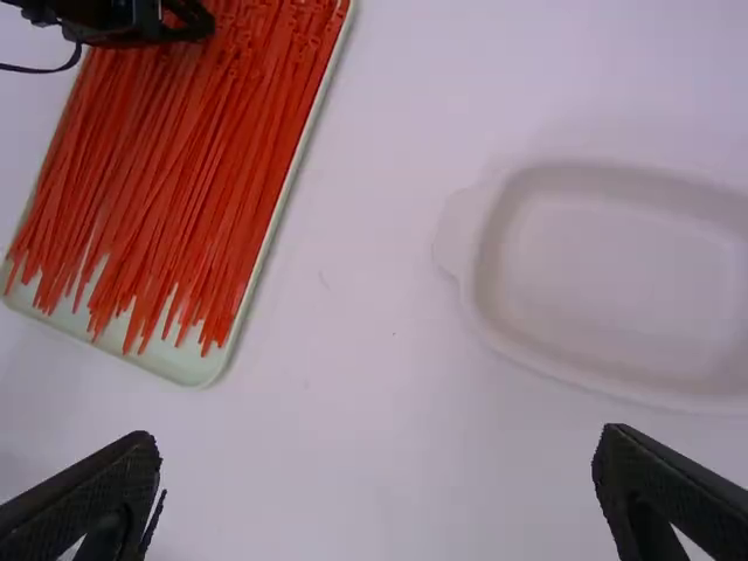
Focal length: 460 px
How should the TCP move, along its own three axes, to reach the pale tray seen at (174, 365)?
left by 17.2 centimetres; down by 15.7 centimetres; forward by 24.8 centimetres

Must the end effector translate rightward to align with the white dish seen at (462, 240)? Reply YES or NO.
YES

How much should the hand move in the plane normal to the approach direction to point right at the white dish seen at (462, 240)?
right by 5.6 centimetres; down by 3.3 centimetres

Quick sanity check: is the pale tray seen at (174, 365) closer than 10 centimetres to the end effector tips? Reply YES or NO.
NO

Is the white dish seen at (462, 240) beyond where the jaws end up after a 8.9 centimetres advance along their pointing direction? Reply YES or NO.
YES

